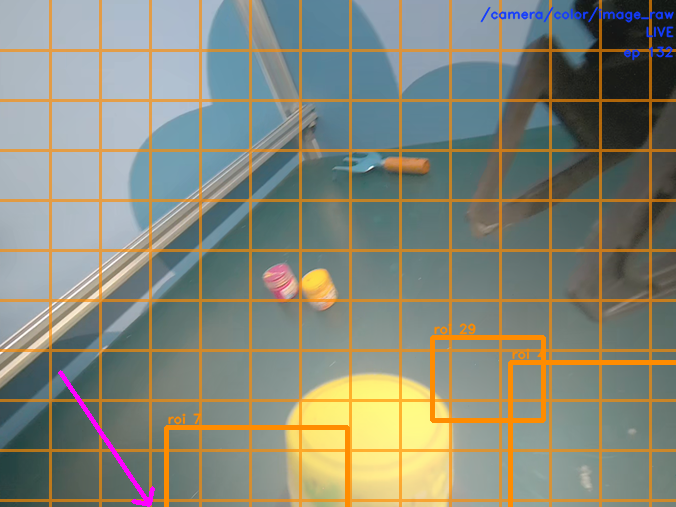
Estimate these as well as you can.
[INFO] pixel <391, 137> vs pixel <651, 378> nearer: pixel <651, 378>
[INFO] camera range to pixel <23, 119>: 43.9 cm
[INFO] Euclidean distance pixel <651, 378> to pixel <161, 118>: 65.2 cm
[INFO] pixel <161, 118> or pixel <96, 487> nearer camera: pixel <96, 487>
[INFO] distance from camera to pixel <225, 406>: 32.9 cm
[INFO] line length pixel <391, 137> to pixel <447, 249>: 36.4 cm
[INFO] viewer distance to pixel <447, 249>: 38.1 cm
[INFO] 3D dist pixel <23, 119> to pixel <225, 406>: 39.8 cm
